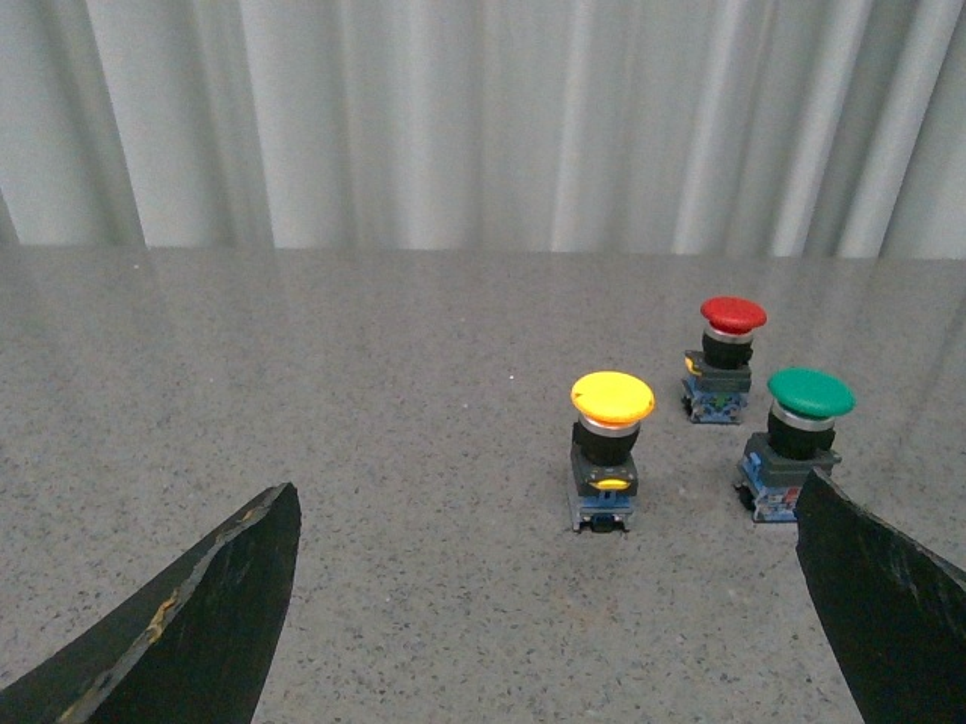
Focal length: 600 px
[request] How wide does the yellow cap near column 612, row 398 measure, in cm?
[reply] roughly 3.8 centimetres
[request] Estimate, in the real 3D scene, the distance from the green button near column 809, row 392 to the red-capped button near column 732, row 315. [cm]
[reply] roughly 8.6 centimetres
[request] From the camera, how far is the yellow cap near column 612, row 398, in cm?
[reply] roughly 27.7 centimetres
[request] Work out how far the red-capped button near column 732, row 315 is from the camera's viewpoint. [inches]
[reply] roughly 14.0 inches
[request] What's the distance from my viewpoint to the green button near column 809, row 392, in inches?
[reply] roughly 11.1 inches
